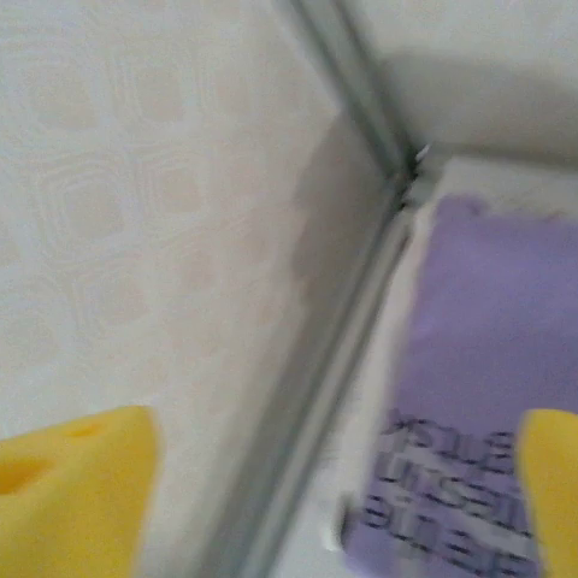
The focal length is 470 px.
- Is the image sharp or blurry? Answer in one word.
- Blurry
- Is 50cm more than the distance from the fingertips to the metal rail at pixel 313,363? (yes/no)
- Yes.
- How far apart are the jaw tips and the folded lavender t-shirt at pixel 553,313, in centimeters?
- 16.5cm.
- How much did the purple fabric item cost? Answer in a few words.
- Can't tell from the photo.
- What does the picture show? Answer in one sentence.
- A purple fabric item with dark lettering lies on a pale surface next to grey metal-looking rails and a cream patterned panel, with yellow gripper fingers at the lower edges.
